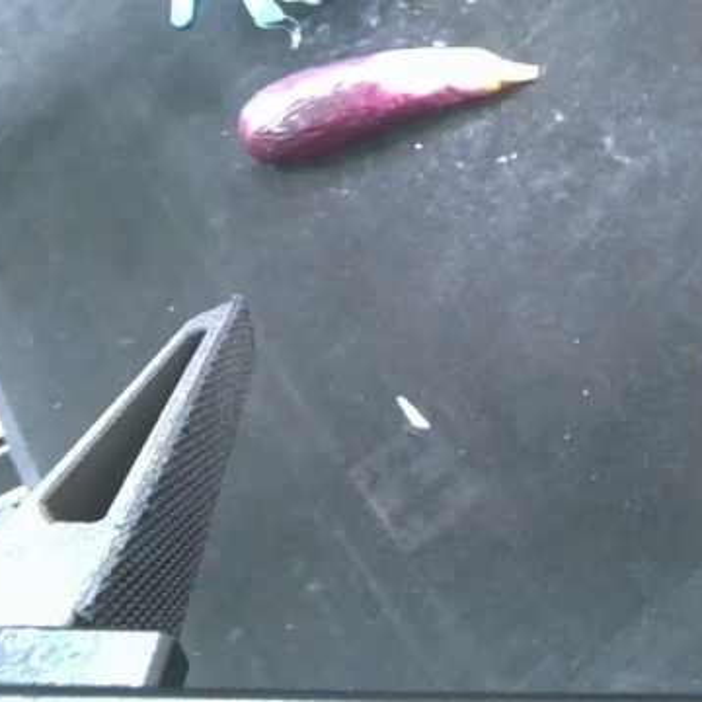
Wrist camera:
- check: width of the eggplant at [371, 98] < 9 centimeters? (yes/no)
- Yes
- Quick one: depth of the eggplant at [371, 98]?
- Somewhere near 0.350 meters.
